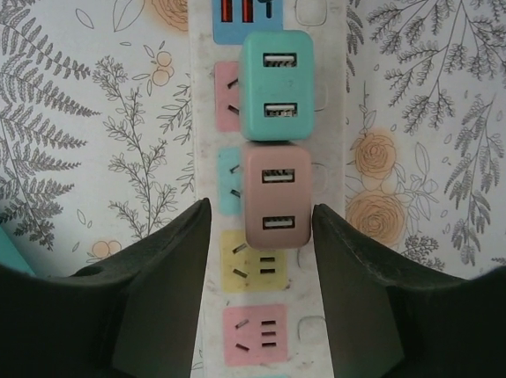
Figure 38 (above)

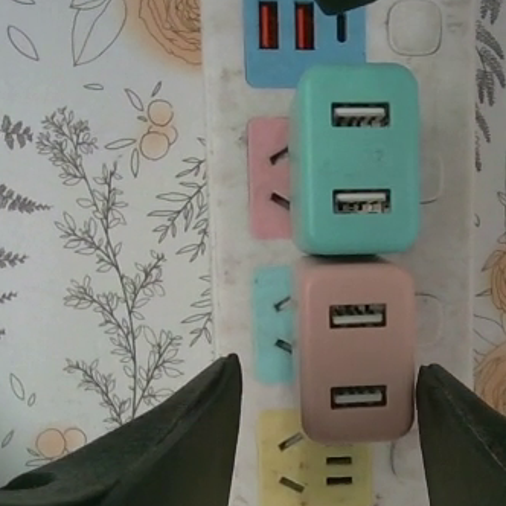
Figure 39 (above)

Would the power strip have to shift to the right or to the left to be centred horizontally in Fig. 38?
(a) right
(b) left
b
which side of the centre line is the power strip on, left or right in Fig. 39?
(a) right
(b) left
a
